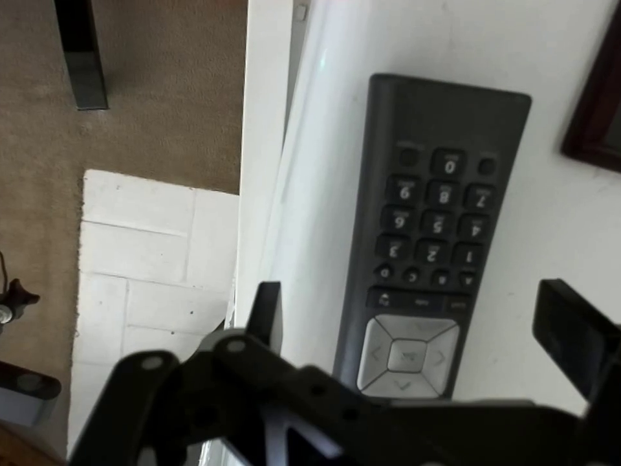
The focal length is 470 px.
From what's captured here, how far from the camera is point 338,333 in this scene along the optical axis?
18.8cm

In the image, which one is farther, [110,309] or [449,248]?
[110,309]

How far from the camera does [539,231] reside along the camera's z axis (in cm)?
18.8

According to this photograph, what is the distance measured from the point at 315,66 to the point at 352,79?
21 millimetres

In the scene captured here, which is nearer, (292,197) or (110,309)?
(292,197)

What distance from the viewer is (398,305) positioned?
0.525 ft

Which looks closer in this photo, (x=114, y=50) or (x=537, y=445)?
(x=537, y=445)

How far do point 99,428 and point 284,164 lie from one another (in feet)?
0.766

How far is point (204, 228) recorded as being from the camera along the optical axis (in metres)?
1.465

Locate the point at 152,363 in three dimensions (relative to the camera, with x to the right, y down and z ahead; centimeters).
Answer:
(-3.5, 2.9, 10.7)

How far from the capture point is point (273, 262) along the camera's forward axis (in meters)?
0.206

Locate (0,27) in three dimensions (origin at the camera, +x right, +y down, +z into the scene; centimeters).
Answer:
(-78.7, -52.4, 123.2)

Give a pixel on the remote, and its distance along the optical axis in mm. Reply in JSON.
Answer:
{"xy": [423, 239], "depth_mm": 155}

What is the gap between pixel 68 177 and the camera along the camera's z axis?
53.81 inches

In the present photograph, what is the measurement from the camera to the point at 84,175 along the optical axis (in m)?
1.371

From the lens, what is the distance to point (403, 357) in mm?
168

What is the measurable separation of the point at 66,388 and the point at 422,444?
1789 millimetres

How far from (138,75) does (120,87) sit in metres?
0.057
